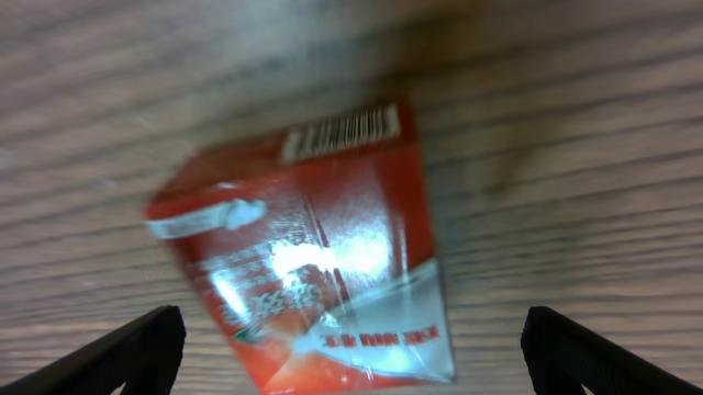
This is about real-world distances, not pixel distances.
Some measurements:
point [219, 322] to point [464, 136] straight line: 9.2 centimeters.
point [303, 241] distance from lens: 9.2 centimeters.
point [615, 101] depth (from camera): 9.8 centimeters.
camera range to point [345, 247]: 9.1 centimeters.
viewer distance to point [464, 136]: 10.7 centimeters.
